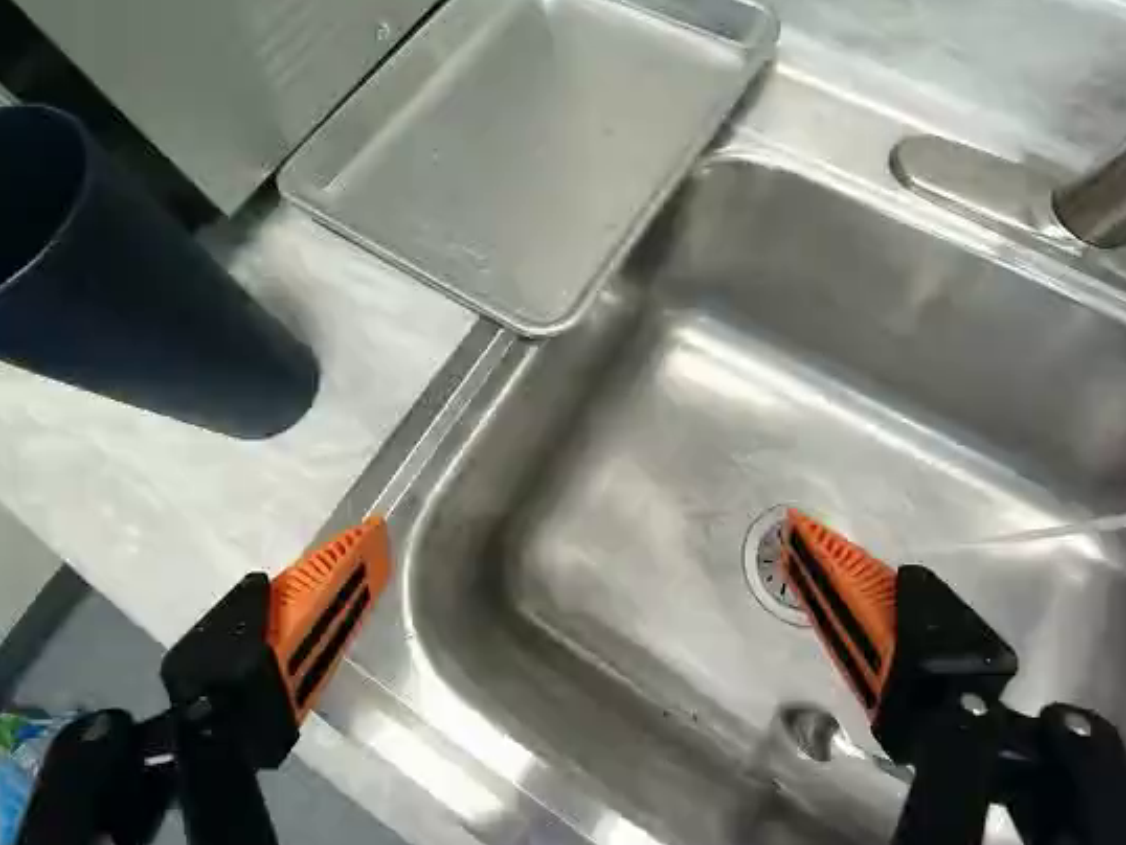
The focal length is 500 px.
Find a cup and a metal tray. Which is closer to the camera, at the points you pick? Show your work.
Cup: at (126, 298), depth: about 18.0 cm
Metal tray: at (545, 122), depth: about 37.9 cm
Depths: 18.0 < 37.9
Answer: cup
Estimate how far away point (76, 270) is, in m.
0.160
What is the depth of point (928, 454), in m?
0.485
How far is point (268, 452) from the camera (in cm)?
29.9
